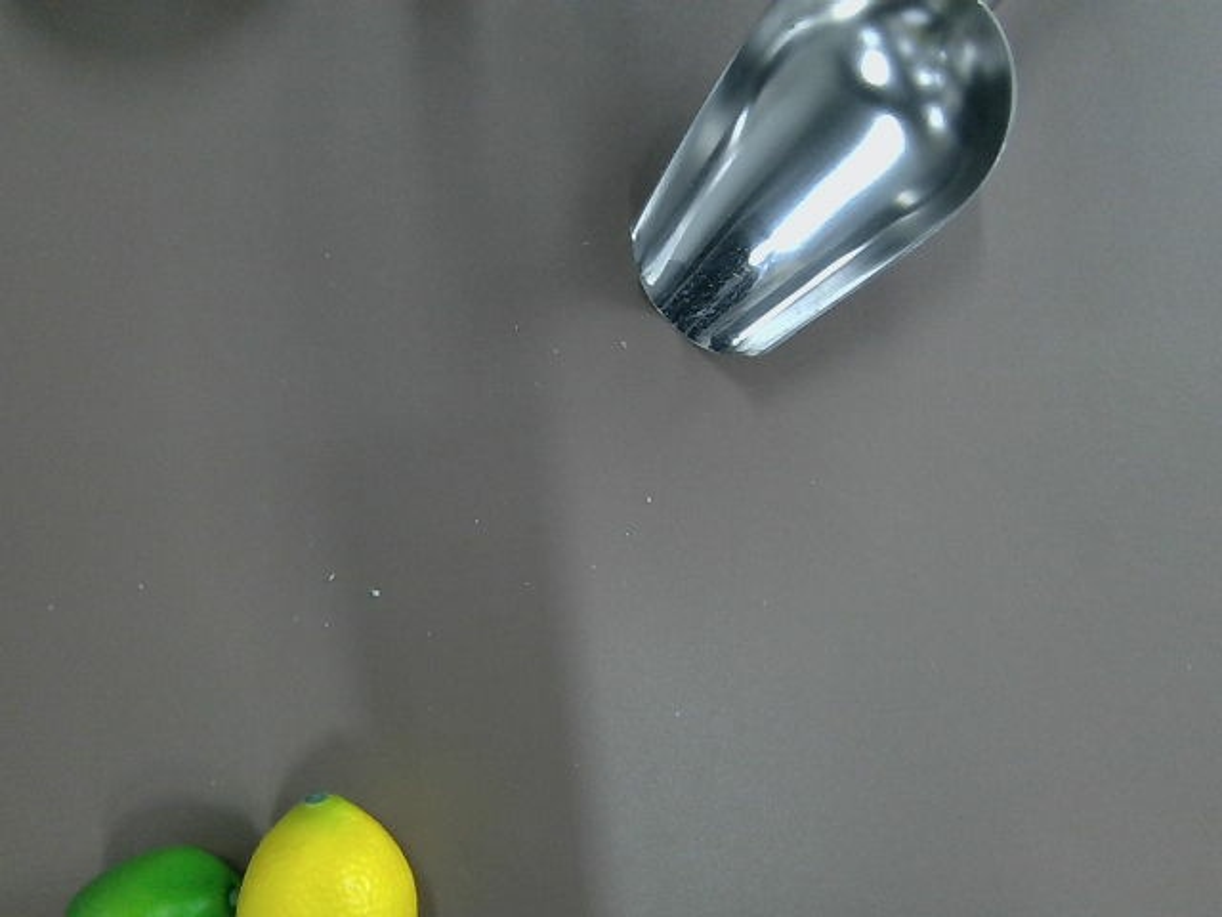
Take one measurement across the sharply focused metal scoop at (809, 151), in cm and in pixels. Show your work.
True span ≈ 9.2 cm
Endpoints: (717, 86), (928, 234)
Apparent span = sqrt((928 - 717)^2 + (234 - 86)^2) = 258 px
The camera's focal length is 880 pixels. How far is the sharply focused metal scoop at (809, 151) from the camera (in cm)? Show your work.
Distance from the camera = focal length * true span / apparent span = 880 * 9.2 / 258 = 31.4 cm
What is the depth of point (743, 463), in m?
0.351
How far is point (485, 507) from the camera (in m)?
0.360
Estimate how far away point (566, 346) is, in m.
0.355
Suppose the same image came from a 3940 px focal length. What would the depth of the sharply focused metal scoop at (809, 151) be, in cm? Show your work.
Distance from the camera = focal length * true span / apparent span = 3940 * 9.2 / 258 = 140.5 cm
